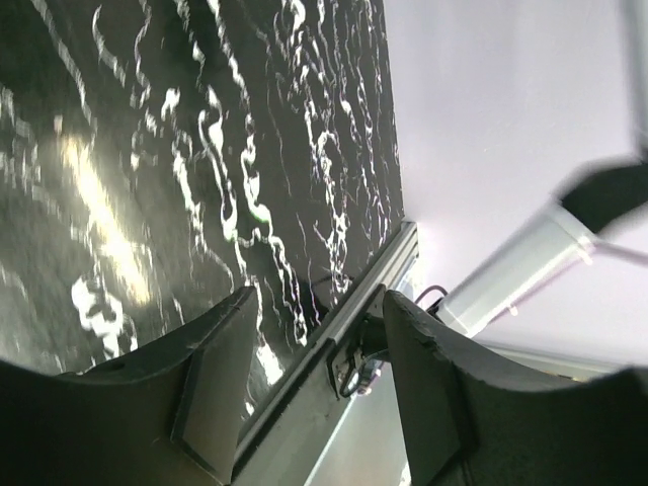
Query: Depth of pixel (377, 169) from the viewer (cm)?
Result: 61.6cm
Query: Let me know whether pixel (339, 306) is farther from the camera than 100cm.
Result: no
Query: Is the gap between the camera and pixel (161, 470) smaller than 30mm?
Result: no
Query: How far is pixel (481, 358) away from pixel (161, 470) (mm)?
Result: 66mm
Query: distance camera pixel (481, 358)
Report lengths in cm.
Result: 8.3cm
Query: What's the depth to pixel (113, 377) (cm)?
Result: 6.5cm
